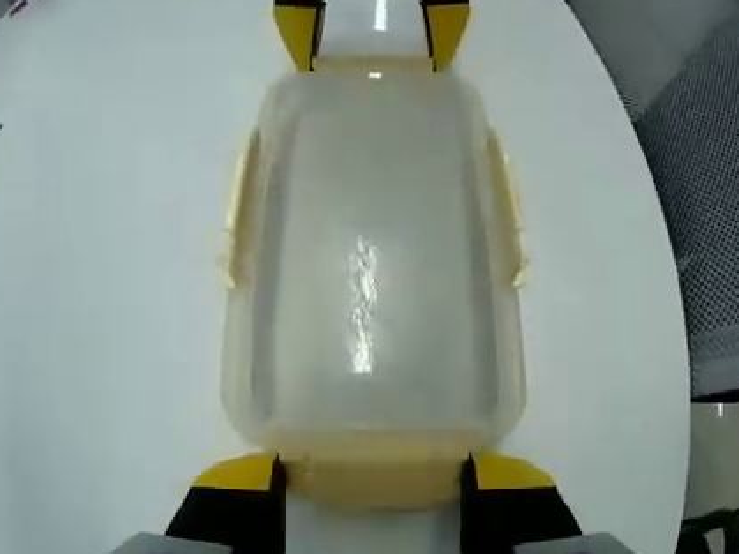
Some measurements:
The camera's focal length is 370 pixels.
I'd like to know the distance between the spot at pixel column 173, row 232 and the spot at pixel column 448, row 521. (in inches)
8 inches.
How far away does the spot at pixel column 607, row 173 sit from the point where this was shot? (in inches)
7 inches.
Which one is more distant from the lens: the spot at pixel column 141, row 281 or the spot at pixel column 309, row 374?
The spot at pixel column 141, row 281.
